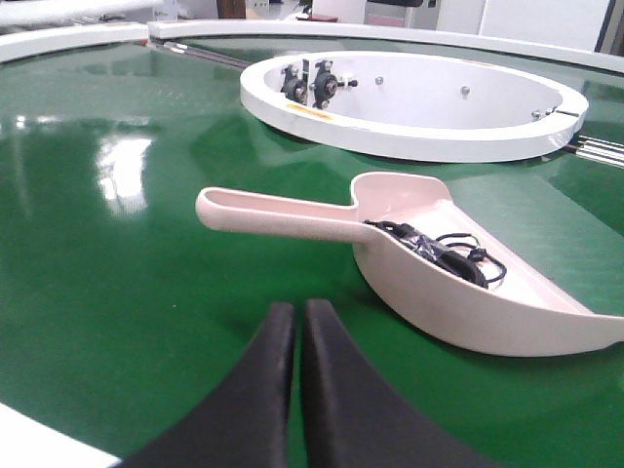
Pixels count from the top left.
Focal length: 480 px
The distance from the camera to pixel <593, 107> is 0.943 m.
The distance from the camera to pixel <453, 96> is 1.112 m.
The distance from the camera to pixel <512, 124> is 0.985 m.
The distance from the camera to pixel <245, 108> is 0.788 m.
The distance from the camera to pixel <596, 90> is 1.098 m.
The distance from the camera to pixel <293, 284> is 0.380 m.
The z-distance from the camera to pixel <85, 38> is 1.159 m.
